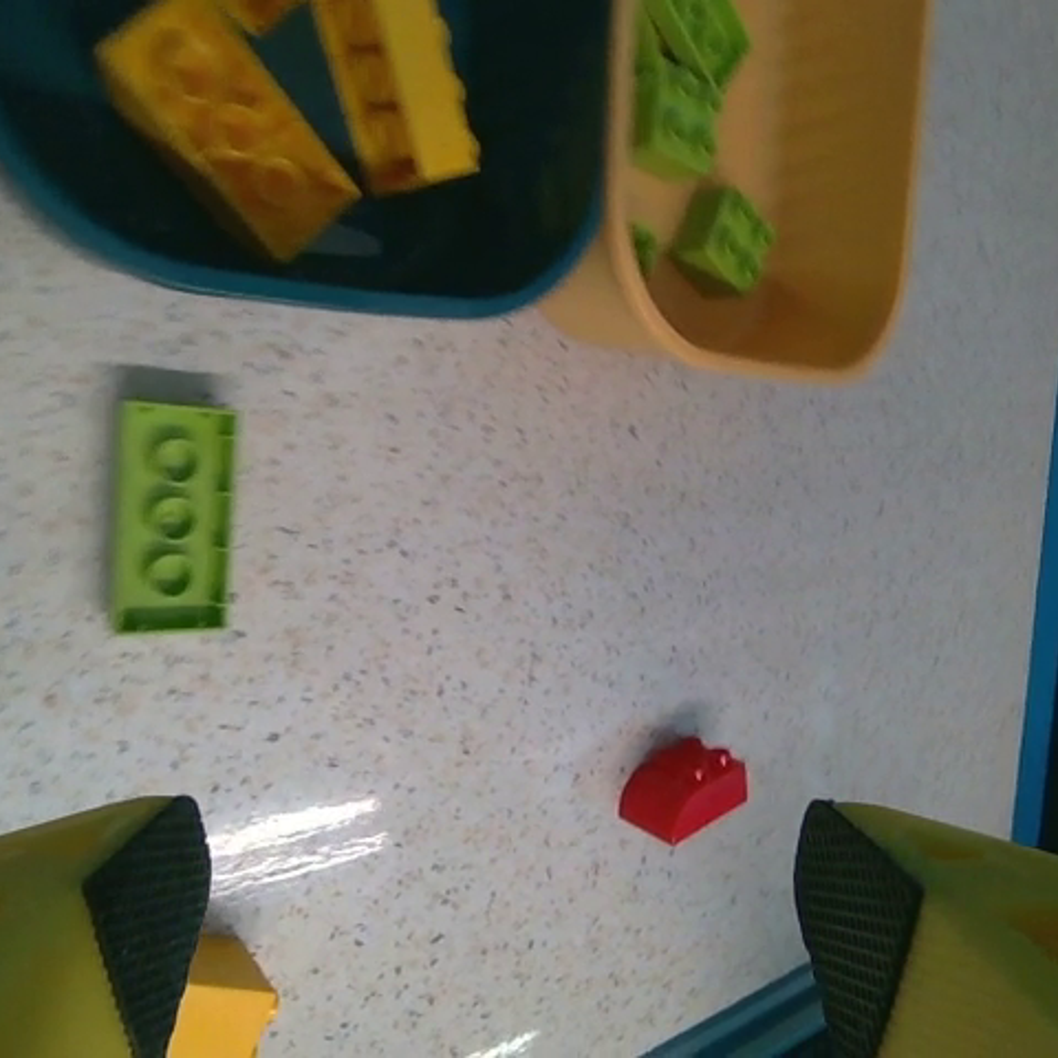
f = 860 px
**Question:** If the camera faces along -z, as in OpenGL, which would have the smaller z coordinate, the red lego near (688,783) or the orange-yellow plastic lego brick near (188,82)? Return JSON.
**Answer:** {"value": "the red lego"}

**Question:** Consider two statements: the orange-yellow plastic lego brick near (188,82) is to the right of the red lego near (688,783), and the orange-yellow plastic lego brick near (188,82) is to the left of the red lego near (688,783). Which statement fails, the second claim or the first claim? Return JSON.
**Answer:** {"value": "the first claim"}

**Question:** If the red lego near (688,783) and the orange-yellow plastic lego brick near (188,82) were lined up directly in front of the lens without changing how far each is from it, which would stay fully visible, the orange-yellow plastic lego brick near (188,82) or the red lego near (688,783)? Return JSON.
**Answer:** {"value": "the orange-yellow plastic lego brick"}

**Question:** If this picture were projected onto a screen, which side would the red lego near (688,783) be on for the audience in front: right or left? Return JSON.
**Answer:** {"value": "right"}

**Question:** Picture a shutter sliding up over the image from the bottom. Which gets covered first: the orange-yellow plastic lego brick near (188,82) or the red lego near (688,783)? Return JSON.
**Answer:** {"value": "the red lego"}

